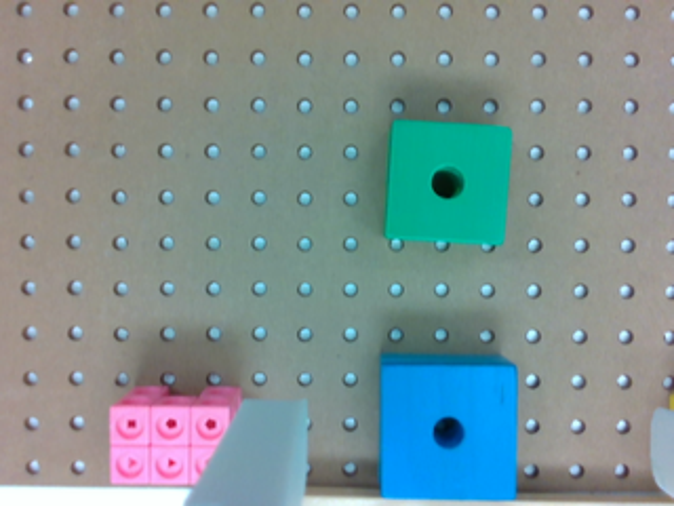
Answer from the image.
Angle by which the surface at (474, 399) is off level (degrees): 2
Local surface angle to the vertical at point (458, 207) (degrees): 90
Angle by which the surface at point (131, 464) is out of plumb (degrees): 87
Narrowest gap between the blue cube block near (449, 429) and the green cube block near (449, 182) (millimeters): 60
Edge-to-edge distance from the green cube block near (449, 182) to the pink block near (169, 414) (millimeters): 129
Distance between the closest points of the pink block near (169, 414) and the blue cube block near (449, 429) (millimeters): 95
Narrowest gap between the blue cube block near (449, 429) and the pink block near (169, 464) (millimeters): 96
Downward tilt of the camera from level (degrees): 87
